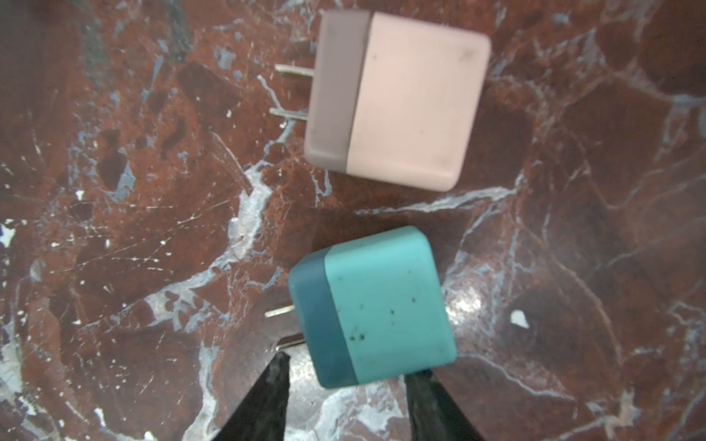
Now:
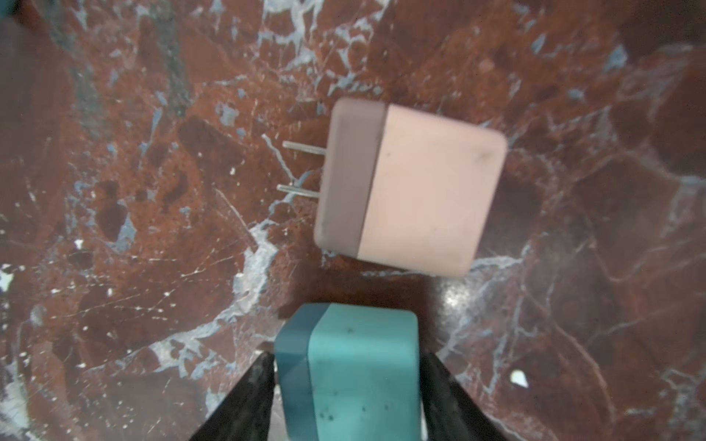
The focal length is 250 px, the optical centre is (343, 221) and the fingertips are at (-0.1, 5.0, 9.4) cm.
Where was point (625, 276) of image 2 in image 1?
[622, 203]
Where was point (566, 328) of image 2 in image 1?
[564, 261]
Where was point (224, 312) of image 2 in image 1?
[219, 259]
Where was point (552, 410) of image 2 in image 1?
[555, 353]
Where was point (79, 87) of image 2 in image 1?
[87, 39]
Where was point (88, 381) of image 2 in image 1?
[83, 339]
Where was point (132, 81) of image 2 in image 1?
[136, 31]
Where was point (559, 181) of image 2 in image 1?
[549, 107]
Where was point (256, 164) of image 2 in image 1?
[251, 106]
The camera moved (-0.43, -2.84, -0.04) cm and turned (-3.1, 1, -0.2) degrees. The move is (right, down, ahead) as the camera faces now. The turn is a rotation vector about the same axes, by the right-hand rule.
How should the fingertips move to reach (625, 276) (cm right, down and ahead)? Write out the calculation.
Match in image 1: (622, 203)
Lens distortion: small
With the camera's turn undone = (622, 203) rotated by (3.1, -1, 0.2) degrees = (614, 191)
Shift in y = 191 - 276 = -85 px
Pixels from centre = 191 - 221 = -30 px
Depth = (focal length · move down - pixels from centre · move ahead) / shift = (250 · (-2.84) - (-30) · (-0.04)) / (-85) = (-710 - 1.2) / (-85) = -711.2 / (-85) = 8.4 cm
Right of the camera ≈ 9.5 cm
Down from the camera ≈ 1.7 cm
Offset = (right, down, depth) - fingertips = (9.5, 1.7, 8.4) - (-0.1, 5.0, 9.4) = (9.6, -3.3, -1.0) cm
Between the fingers? no
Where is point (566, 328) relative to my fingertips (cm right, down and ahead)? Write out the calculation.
Match in image 1: (564, 261)
Lens distortion: small
With the camera's turn undone = (564, 261) rotated by (3.1, -1, 0.2) degrees = (555, 247)
Shift in y = 247 - 328 = -81 px
Pixels from centre = 247 - 221 = 26 px
Depth = (focal length · move down - pixels from centre · move ahead) / shift = (250 · (-2.84) - 26 · (-0.04)) / (-81) = (-710 - (-1.04)) / (-81) = -708.96 / (-81) = 8.8 cm
Right of the camera ≈ 7.8 cm
Down from the camera ≈ 3.5 cm
Offset = (right, down, depth) - fingertips = (7.8, 3.5, 8.8) - (-0.1, 5.0, 9.4) = (7.9, -1.5, -0.6) cm
Between the fingers? no
